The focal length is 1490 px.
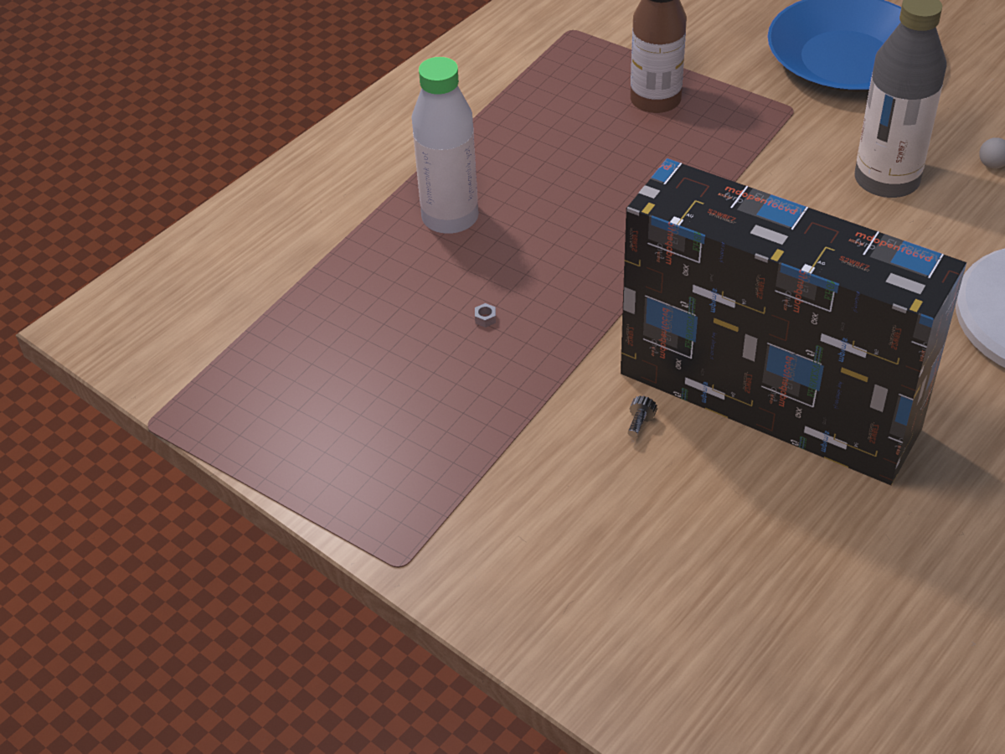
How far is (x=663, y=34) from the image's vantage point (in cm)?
126.5

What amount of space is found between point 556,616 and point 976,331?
1.303ft

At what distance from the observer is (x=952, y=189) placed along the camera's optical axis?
1.245 m

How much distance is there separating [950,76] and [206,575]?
1.290 m

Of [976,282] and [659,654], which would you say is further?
[976,282]

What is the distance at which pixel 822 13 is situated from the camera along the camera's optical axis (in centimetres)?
139.9

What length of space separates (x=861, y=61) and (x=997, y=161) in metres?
0.181

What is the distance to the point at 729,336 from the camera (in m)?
1.024

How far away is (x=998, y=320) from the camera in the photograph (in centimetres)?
111.7

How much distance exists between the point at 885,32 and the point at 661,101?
9.40 inches

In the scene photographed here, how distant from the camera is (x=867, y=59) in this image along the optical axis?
53.69 inches

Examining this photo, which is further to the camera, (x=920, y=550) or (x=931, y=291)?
(x=920, y=550)

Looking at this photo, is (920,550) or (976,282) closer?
(920,550)

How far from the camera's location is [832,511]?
40.36 inches

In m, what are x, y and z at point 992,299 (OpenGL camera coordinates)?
(0.373, 0.059, -1.132)

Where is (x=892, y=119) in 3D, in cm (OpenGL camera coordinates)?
(31.0, 20.5, -118.4)

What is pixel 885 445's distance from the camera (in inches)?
39.88
